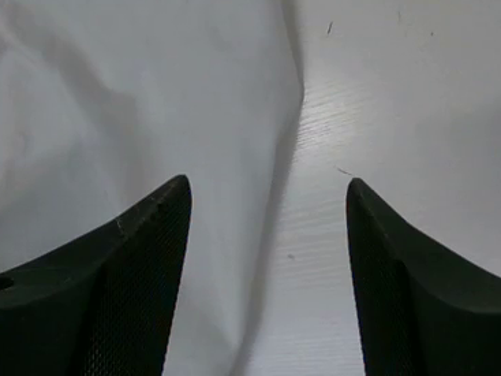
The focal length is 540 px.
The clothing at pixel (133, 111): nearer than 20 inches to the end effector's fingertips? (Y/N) Y
